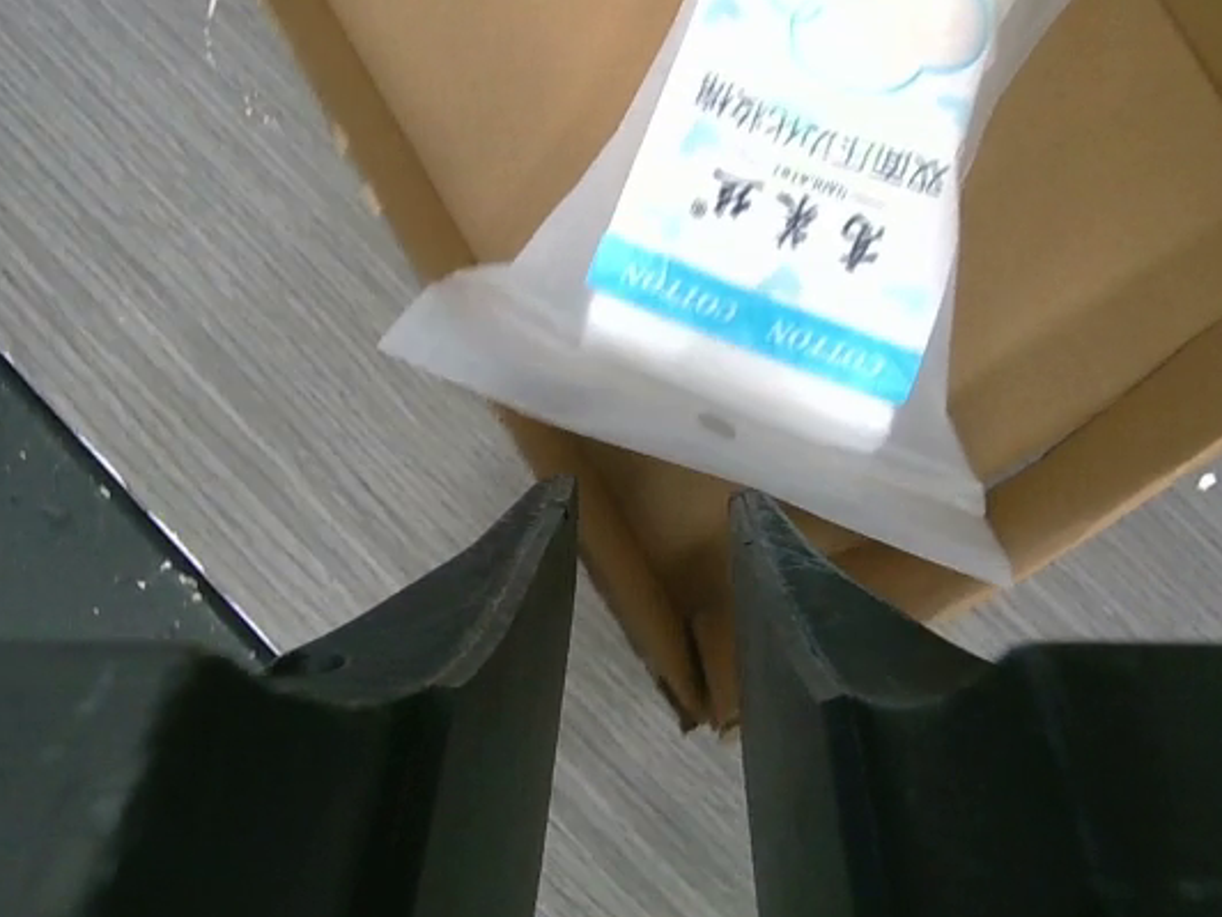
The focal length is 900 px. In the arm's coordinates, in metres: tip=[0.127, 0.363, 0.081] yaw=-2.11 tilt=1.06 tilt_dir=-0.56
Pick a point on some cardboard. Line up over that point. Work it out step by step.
Cardboard: pixel (1179, 210)
Going straight down, the gripper lands at: (644, 523)
Offset right in the image ≈ 0.134 m
Offset up in the image ≈ 0.078 m
Image right, in the arm's axes = (cos(yaw), sin(yaw)) = (cos(-2.11), sin(-2.11)) = (-0.513, -0.858)
Image up, in the arm's axes = (-sin(yaw), cos(yaw)) = (0.858, -0.513)
Move = offset right × image right + offset up × image up = 0.134 × (-0.513, -0.858) + 0.078 × (0.858, -0.513) = (-0.002, -0.155) m
Goal = tip + move = (0.127, 0.363) + (-0.002, -0.155) = (0.125, 0.208) m
Distance to move = √((-0.002)² + (-0.155)²) = 0.155 m
Lined up before the move (within 0.02 m)? 0.155 ≥ 0.02, so no
